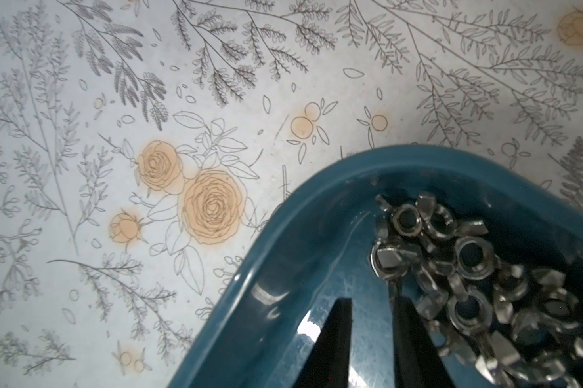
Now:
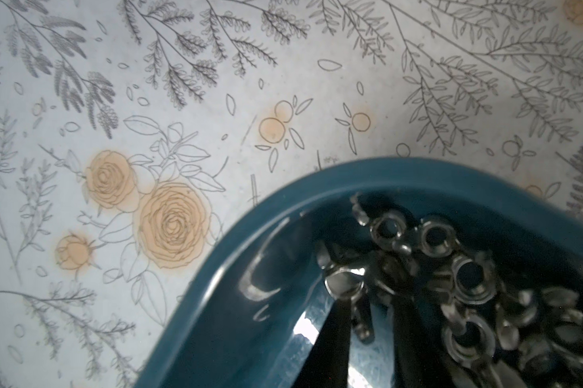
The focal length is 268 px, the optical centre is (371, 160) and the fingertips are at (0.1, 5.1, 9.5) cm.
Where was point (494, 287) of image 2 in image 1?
[492, 265]
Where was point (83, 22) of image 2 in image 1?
[141, 30]
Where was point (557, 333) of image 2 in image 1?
[545, 307]
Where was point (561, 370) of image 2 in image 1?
[548, 341]
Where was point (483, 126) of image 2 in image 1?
[485, 129]
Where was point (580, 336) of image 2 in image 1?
[564, 309]
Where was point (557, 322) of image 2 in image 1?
[546, 299]
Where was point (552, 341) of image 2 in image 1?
[541, 311]
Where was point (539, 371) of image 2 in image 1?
[529, 342]
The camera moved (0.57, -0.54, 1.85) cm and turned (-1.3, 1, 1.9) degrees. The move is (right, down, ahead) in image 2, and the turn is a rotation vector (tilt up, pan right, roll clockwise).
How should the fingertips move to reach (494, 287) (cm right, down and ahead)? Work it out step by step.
In image 1: (492, 265)
Lens distortion: small
Corrected for the turn = (492, 265) rotated by (1.3, -1, -1.9) degrees = (489, 253)
Disparity in y = 253 − 287 = -34 px
Pixels from centre = 253 − 160 = 93 px
Depth = (focal length × move down − pixels from centre × move ahead) / disparity = (268 × (-0.54) − 93 × 1.85) / (-34) = (-144.72 − 172.05) / (-34) = -316.77 / (-34) = 9.3 cm
Right of the camera ≈ 4.3 cm
Down from the camera ≈ 4.1 cm
From the fingertips = (right, down, depth) − fingertips = (4.3, 4.1, 9.3) − (0.1, 5.1, 9.5) = (4.2, -1.0, -0.2) cm
If I closed now, would that point be between the fingertips? maybe
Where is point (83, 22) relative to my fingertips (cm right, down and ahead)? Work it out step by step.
In image 1: (141, 30)
Lens distortion: small
Corrected for the turn = (141, 30) rotated by (1.3, -1, -1.9) degrees = (126, 28)
Disparity in x = 126 − 83 = 43 px
Pixels from centre = 126 − 371 = -245 px
Depth = (focal length × move right − pixels from centre × move ahead) / disparity = (268 × 0.57 − (-245) × 1.85) / 43 = (152.76 − (-453.25)) / 43 = 606.01 / 43 = 14.1 cm
Right of the camera ≈ -15.2 cm
Down from the camera ≈ -6.8 cm
From the fingertips = (right, down, depth) − fingertips = (-15.2, -6.8, 14.1) − (0.1, 5.1, 9.5) = (-15.3, -11.9, 4.6) cm
If I closed now, would that point be between the fingertips? no
